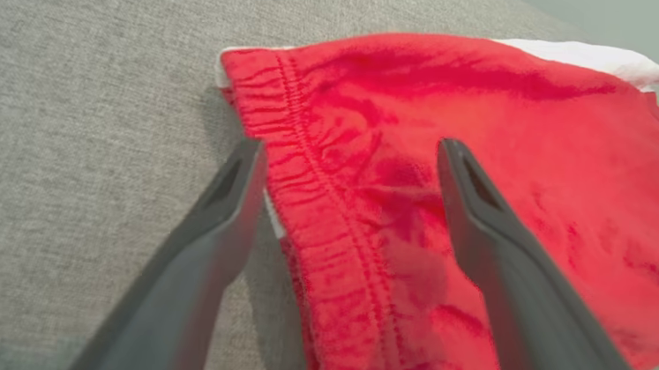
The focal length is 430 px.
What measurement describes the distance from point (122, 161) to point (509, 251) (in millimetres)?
106

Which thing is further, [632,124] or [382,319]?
[632,124]

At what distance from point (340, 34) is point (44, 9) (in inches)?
4.29

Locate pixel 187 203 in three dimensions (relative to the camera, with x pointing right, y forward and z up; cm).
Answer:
(-4.2, 13.1, -0.5)

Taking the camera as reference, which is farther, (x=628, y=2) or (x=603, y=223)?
(x=628, y=2)

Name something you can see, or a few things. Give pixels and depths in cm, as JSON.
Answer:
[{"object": "waistband", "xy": [313, 194], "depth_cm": 13.1}]

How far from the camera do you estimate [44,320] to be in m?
0.11

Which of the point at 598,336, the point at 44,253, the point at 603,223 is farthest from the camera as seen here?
the point at 603,223

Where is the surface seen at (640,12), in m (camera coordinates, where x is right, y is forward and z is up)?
(0.489, 0.630, 0.268)

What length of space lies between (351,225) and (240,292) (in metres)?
0.04

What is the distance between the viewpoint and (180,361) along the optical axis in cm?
6.9

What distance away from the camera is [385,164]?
147 millimetres

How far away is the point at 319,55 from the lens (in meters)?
0.14

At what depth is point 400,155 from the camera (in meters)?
0.15

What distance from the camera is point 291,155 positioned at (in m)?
0.13

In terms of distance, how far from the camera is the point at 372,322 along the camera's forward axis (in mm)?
124

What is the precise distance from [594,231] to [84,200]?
19.4 cm

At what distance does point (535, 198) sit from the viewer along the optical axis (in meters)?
0.19
